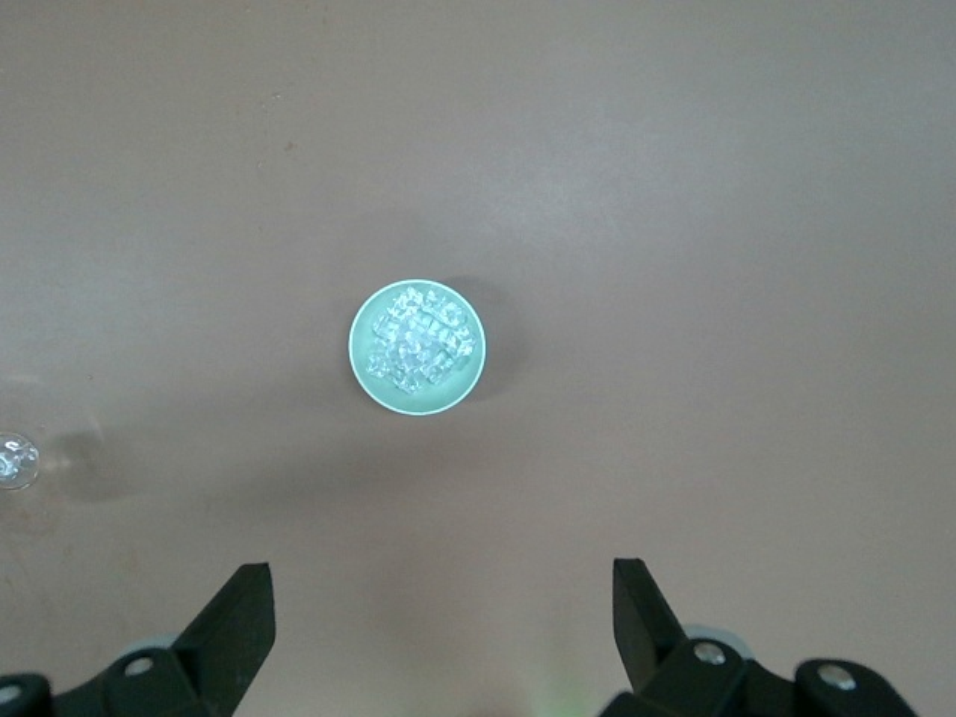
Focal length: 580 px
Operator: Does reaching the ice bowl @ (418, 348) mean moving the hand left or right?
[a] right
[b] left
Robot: b
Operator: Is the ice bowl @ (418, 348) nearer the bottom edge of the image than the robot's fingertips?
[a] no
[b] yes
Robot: a
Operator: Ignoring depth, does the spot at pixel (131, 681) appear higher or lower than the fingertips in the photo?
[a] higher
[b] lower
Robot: b
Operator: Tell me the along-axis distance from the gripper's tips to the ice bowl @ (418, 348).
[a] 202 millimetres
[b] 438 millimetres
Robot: b
